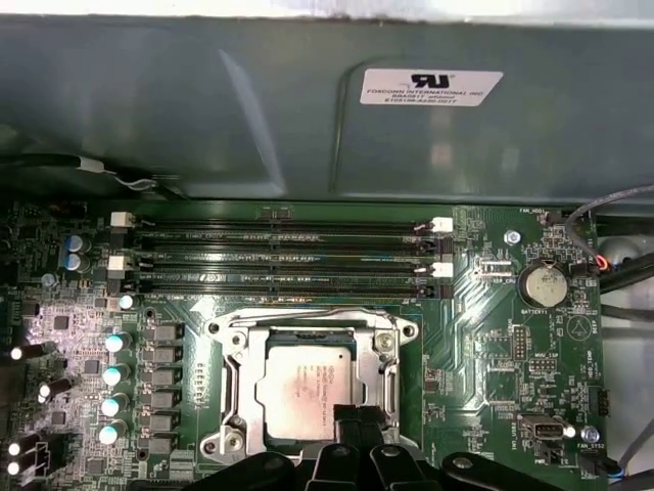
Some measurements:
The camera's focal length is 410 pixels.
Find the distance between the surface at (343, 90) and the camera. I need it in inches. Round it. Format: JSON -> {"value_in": 4}
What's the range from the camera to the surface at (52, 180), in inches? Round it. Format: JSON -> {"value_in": 7}
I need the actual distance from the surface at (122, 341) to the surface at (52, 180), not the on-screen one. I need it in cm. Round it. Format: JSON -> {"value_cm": 8}
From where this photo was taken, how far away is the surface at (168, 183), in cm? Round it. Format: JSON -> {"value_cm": 19}
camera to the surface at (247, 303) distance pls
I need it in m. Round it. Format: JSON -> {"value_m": 0.20}
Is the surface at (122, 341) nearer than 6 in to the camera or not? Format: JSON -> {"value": false}
